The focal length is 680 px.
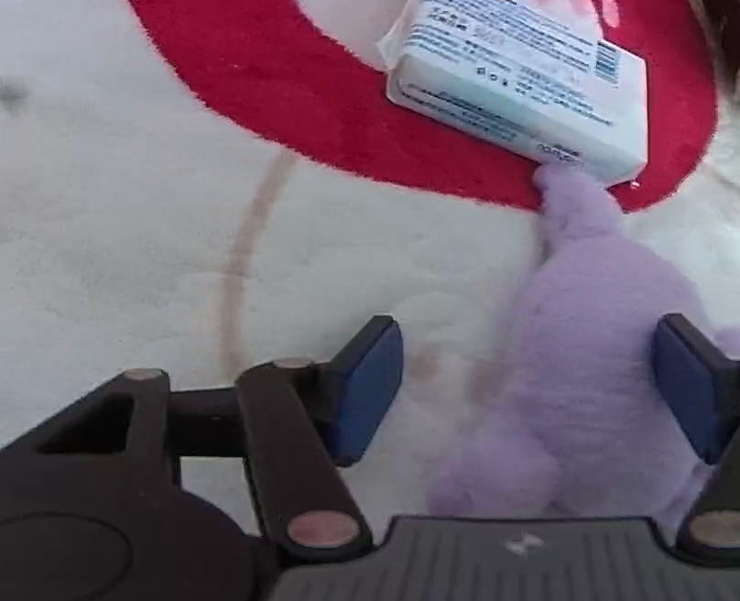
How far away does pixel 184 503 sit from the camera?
73 millimetres

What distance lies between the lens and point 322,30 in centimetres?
18.9

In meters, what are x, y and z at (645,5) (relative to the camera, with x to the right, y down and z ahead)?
(0.102, -0.110, 0.225)

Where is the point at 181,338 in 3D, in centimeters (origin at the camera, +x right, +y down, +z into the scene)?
(-4.5, 1.0, 15.9)

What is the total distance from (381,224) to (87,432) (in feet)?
0.344

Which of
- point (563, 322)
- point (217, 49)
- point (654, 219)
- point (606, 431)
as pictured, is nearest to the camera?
point (606, 431)

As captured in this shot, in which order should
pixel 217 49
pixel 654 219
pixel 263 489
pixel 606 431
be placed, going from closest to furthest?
pixel 263 489
pixel 606 431
pixel 217 49
pixel 654 219

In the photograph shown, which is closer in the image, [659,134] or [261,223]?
[261,223]

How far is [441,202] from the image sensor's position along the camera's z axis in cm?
18.3

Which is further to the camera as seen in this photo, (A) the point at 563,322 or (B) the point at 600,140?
(B) the point at 600,140

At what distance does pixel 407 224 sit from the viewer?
0.589 ft

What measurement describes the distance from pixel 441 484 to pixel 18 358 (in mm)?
103

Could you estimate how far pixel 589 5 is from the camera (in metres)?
0.216

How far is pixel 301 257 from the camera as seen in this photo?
17.1cm

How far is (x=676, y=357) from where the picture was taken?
0.126 metres

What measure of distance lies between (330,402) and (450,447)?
0.067m

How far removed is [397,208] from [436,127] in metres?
0.029

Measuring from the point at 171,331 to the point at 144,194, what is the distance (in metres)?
0.035

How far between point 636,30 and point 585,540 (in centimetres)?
21.3

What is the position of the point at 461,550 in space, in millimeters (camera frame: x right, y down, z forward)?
(8, 25, 64)

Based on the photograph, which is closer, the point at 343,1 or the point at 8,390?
the point at 8,390

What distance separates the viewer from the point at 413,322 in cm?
17.2

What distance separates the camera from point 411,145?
186 millimetres
